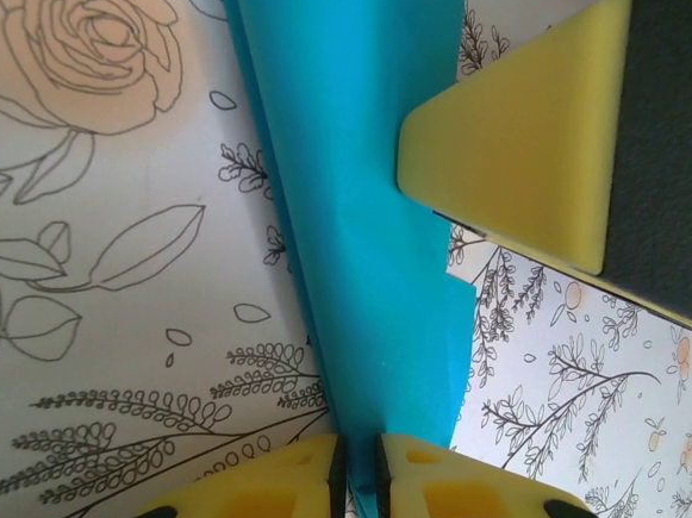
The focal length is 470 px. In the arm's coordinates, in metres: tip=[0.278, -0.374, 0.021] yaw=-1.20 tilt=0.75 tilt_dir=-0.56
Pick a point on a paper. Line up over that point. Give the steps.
Paper: pixel (366, 235)
Where the gripper would land: (357, 451)
Error right in the image ≈ -0.001 m
Error up in the image ≈ 0.043 m
Image right, in the arm's axes = (cos(yaw), sin(yaw)) = (cos(-1.20), sin(-1.20)) = (0.362, -0.932)
Image up, in the arm's axes = (-sin(yaw), cos(yaw)) = (0.932, 0.362)
Move = error right * image right + error up * image up = -0.001 * (0.362, -0.932) + 0.043 * (0.932, 0.362) = (0.040, 0.016) m
Goal = tip + move = (0.278, -0.374) + (0.040, 0.016) = (0.318, -0.358) m
Length of the move = sqrt(0.040^2 + 0.016^2) = 0.043 m
Lined up already (within 0.02 m)? 0.043 >= 0.02, so no
